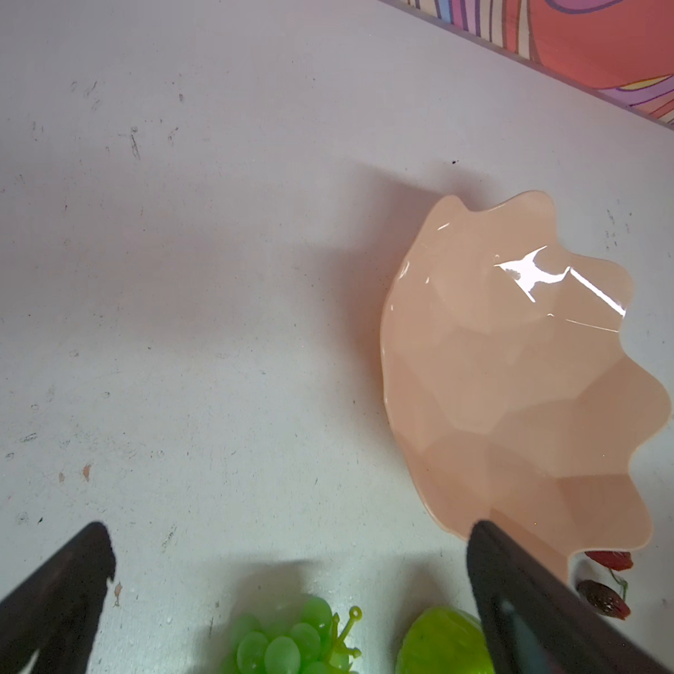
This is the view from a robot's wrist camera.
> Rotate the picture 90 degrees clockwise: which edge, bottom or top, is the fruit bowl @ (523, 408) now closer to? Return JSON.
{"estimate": "bottom"}
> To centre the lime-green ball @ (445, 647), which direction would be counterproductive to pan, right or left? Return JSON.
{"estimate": "left"}
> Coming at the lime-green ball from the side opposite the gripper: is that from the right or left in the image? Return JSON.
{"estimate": "right"}
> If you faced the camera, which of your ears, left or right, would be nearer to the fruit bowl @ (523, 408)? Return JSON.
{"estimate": "left"}
